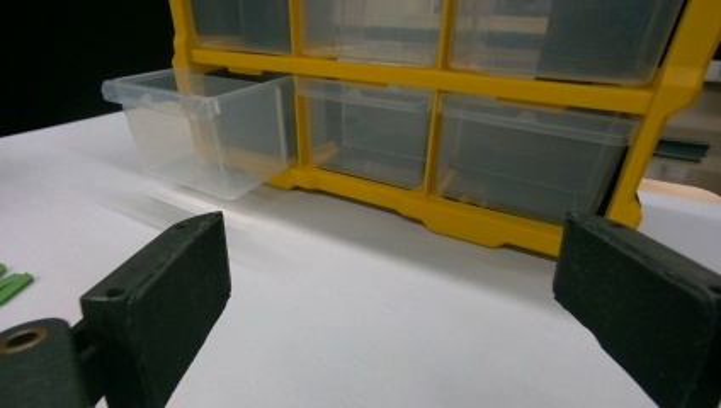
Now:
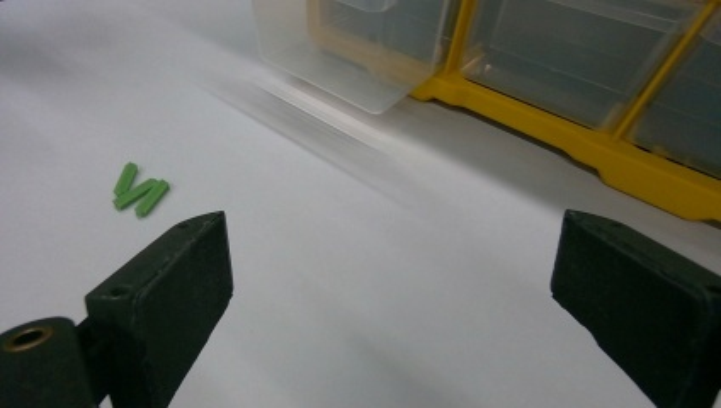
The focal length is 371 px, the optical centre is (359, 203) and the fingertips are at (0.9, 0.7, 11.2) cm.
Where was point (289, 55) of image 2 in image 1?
[175, 167]
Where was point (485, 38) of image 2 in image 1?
[336, 137]
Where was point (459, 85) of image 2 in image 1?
[311, 172]
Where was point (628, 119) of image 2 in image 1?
[426, 177]
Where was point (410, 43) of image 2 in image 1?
[258, 143]
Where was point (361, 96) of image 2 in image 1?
[218, 187]
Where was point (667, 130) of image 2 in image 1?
[467, 183]
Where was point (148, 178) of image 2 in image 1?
[12, 274]
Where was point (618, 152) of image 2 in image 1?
[430, 203]
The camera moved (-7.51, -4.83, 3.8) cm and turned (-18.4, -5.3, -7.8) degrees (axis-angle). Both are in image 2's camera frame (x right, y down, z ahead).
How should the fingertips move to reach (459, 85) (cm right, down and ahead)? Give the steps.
Same point in image 1: (311, 172)
Lens distortion: small
With the camera's turn undone = (311, 172) rotated by (18.4, 5.3, 7.8) degrees = (357, 41)
Disparity in x = 357 − 459 = -102 px
Pixels from centre = 357 − 359 = -2 px
Depth = (focal length × move right − pixels from centre × move ahead) / disparity = (371 × (-7.51) − (-2) × 3.8) / (-102) = (-2786.21 − (-7.6)) / (-102) = -2778.61 / (-102) = 27.2 cm
Right of the camera = (x − centre x) × depth / focal length = (459 − 359) × 27.2 / 371 = 7.3 cm
Down from the camera = (y − centre y) × depth / focal length = (85 − 203) × 27.2 / 371 = -8.7 cm
Offset = (right, down, depth) − fingertips = (7.3, -8.7, 27.2) − (0.9, 0.7, 11.2) = (6.4, -9.4, 16.0) cm
Between the fingers? no
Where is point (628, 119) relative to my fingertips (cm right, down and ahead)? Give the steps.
Same point in image 1: (426, 177)
Lens distortion: small
With the camera's turn undone = (426, 177) rotated by (18.4, 5.3, 7.8) degrees = (481, 61)
Disparity in x = 481 − 628 = -147 px
Pixels from centre = 481 − 359 = 122 px
Depth = (focal length × move right − pixels from centre × move ahead) / disparity = (371 × (-7.51) − 122 × 3.8) / (-147) = (-2786.21 − 463.6) / (-147) = -3249.81 / (-147) = 22.1 cm
Right of the camera ≈ 16.2 cm
Down from the camera ≈ -5.1 cm
Offset = (right, down, depth) − fingertips = (16.2, -5.1, 22.1) − (0.9, 0.7, 11.2) = (15.3, -5.8, 10.9) cm
Between the fingers? no
